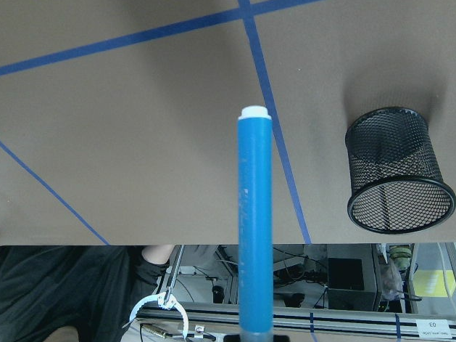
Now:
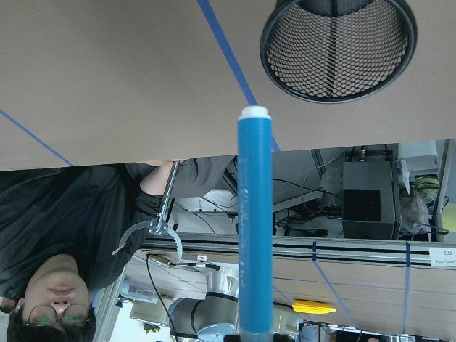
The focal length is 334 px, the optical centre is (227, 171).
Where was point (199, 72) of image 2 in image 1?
hidden
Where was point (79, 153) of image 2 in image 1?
[120, 235]
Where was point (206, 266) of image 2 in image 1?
[204, 336]
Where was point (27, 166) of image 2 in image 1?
[59, 242]
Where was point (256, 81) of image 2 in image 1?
[305, 196]
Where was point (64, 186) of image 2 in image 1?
[76, 256]
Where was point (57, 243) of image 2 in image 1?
[63, 315]
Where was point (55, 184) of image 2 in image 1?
[67, 255]
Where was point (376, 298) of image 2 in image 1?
out of view
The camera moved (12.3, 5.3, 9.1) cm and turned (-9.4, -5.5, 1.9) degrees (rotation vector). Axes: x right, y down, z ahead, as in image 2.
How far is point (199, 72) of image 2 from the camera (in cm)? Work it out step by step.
Same point in image 1: hidden, so can't triangulate
Depth: about 37.4 cm
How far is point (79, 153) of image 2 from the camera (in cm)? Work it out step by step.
Same point in image 1: (120, 235)
Lens distortion: small
With the camera's turn undone = (120, 235) rotated by (9.4, 5.5, -1.9) degrees = (157, 181)
Disparity in x = 157 - 79 = 78 px
Pixels from centre = 157 - 227 = -70 px
Depth = (focal length * move right - pixels from centre * move ahead) / disparity = (334 * 12.3 - (-70) * 9.1) / 78 = (4108.2 - (-637)) / 78 = 4745.2 / 78 = 60.8 cm
